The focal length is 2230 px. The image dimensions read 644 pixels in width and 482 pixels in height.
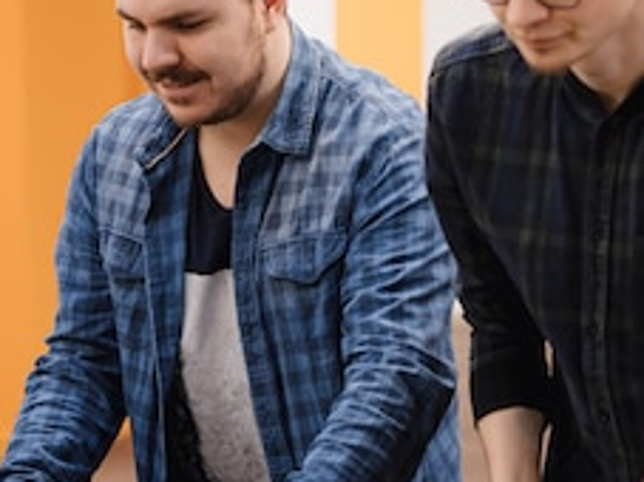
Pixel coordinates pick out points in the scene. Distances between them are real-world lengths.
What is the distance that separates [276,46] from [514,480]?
2.21ft

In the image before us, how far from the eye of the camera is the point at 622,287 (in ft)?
8.26

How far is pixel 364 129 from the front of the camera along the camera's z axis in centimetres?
291

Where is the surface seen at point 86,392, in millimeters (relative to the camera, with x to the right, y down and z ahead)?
(-316, 203, 2972)

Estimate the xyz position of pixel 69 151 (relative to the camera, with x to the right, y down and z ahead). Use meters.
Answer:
(-0.99, -0.35, 8.68)

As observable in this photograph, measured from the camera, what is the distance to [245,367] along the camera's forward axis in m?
2.86

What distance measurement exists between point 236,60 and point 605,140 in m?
0.50

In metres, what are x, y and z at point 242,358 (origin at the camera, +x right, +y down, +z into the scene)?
(-0.10, 0.15, 2.86)

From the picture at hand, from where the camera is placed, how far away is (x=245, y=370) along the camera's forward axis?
2.86 metres

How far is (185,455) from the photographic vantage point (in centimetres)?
290

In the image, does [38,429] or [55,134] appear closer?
[38,429]

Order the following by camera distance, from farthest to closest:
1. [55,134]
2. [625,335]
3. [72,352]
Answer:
[55,134]
[72,352]
[625,335]

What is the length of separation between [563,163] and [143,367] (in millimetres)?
649

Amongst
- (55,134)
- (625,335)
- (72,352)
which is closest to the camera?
(625,335)

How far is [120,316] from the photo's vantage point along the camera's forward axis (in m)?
2.93

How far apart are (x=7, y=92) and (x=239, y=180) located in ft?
18.7

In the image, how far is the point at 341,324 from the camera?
285 cm

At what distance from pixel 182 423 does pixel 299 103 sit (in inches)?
17.5

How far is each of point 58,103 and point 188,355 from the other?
19.1 ft

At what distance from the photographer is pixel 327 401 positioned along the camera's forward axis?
2.81m

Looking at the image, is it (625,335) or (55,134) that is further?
(55,134)

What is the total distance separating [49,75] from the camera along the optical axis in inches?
337
